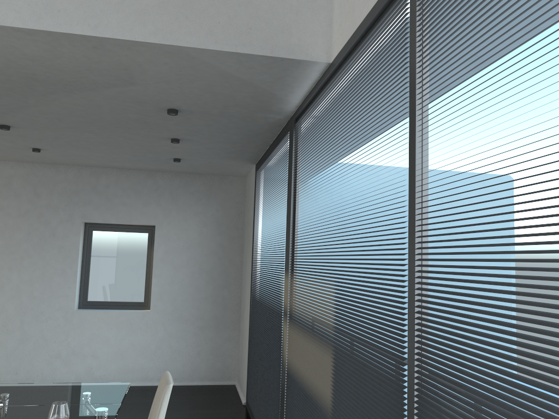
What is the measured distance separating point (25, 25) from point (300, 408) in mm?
2598

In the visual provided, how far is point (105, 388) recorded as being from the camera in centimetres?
311

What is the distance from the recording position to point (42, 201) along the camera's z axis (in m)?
6.00

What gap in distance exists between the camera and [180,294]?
620 centimetres

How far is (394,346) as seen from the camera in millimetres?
1766

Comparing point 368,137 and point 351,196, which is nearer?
point 368,137

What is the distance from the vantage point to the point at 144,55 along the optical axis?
106 inches

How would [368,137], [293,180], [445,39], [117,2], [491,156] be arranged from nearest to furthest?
1. [491,156]
2. [445,39]
3. [368,137]
4. [117,2]
5. [293,180]

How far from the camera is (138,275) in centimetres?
633

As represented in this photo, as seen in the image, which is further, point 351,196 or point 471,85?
point 351,196

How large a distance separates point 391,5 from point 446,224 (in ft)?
3.39

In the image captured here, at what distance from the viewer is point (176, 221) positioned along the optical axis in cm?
628

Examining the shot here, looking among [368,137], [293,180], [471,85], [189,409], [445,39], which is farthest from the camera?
[189,409]

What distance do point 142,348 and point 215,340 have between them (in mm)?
910

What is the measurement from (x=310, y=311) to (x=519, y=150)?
2017mm

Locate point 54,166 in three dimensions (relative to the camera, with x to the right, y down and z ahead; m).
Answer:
(-2.82, -0.54, 6.07)

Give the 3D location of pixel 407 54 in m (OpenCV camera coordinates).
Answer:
(0.47, -0.57, 1.79)

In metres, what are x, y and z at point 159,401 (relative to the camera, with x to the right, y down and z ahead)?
(-0.60, 0.95, 2.40)

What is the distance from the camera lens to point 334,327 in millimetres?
2373

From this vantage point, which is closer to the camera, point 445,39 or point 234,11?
point 445,39

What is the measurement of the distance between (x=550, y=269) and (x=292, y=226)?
102 inches

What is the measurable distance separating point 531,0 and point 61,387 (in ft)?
10.7

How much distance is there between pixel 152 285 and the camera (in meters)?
6.15
